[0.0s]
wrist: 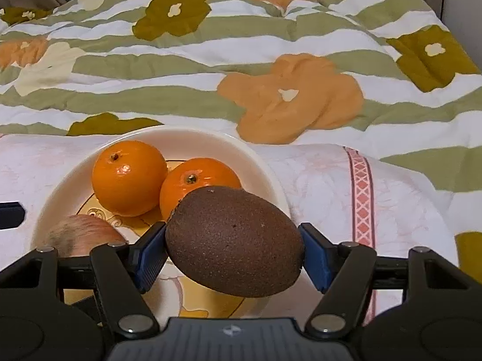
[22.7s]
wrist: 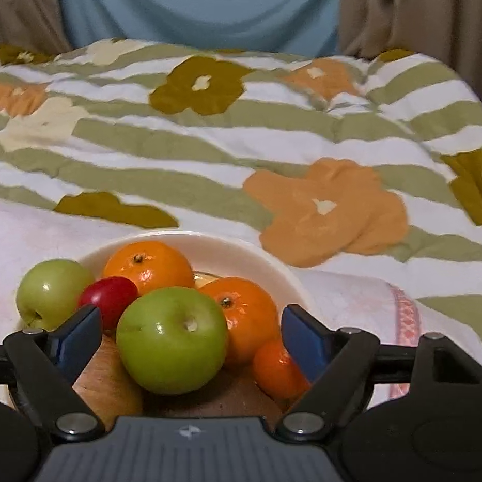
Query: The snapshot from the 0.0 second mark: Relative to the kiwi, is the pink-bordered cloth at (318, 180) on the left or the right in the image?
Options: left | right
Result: right
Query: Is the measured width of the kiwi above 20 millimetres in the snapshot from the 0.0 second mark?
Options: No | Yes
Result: Yes
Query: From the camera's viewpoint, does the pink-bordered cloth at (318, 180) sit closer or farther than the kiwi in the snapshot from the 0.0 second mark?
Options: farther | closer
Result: farther
